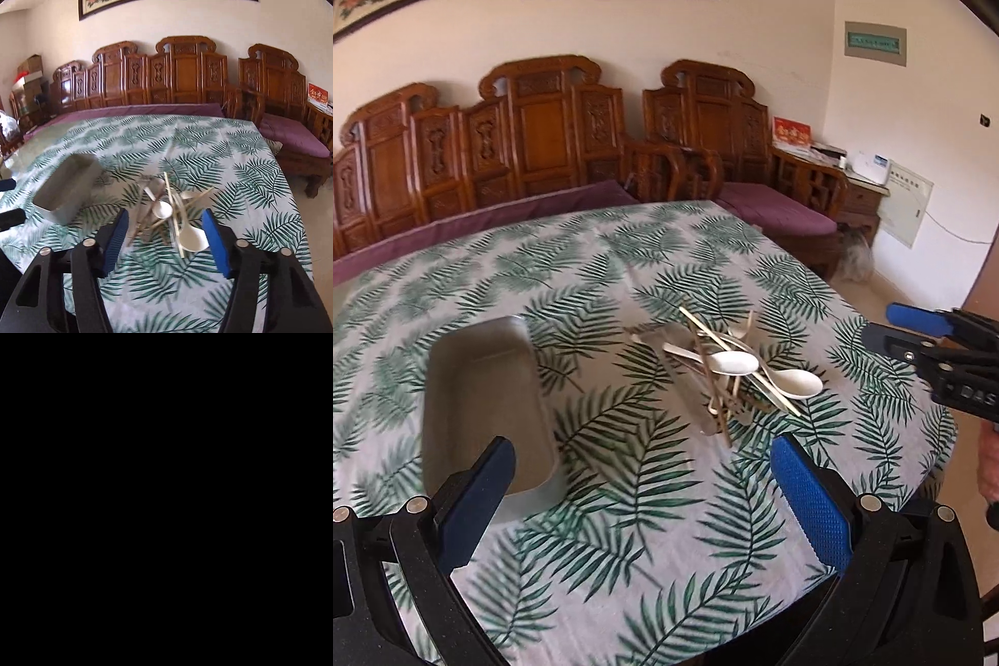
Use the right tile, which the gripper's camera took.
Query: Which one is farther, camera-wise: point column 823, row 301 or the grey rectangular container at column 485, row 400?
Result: point column 823, row 301
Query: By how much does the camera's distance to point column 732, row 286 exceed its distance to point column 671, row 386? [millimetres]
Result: 161
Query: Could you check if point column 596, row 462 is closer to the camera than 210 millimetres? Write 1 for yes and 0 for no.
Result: 0
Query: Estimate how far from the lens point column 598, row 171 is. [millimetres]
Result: 1222
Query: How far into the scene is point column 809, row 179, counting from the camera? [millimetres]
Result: 1267
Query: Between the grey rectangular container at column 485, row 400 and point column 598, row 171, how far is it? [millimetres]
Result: 1212
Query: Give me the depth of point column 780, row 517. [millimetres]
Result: 235
